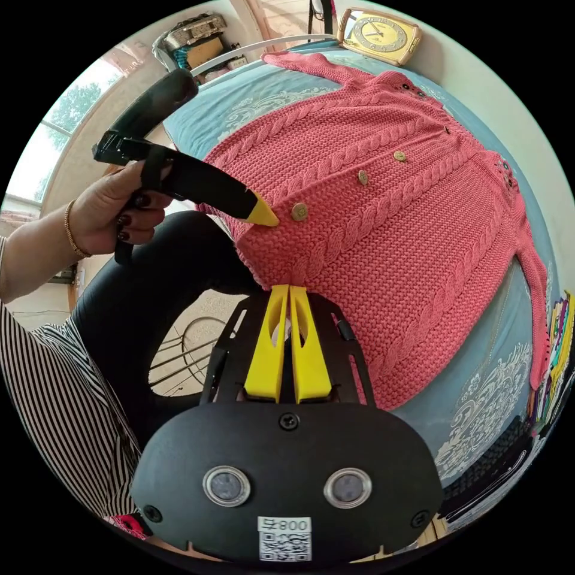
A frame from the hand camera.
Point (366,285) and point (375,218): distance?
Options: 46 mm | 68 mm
68 mm

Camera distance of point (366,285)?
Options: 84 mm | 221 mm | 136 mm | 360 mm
136 mm

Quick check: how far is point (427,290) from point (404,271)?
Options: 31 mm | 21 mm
31 mm

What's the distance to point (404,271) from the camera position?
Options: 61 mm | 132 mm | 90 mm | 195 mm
132 mm

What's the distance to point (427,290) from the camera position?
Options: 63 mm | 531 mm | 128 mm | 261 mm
128 mm

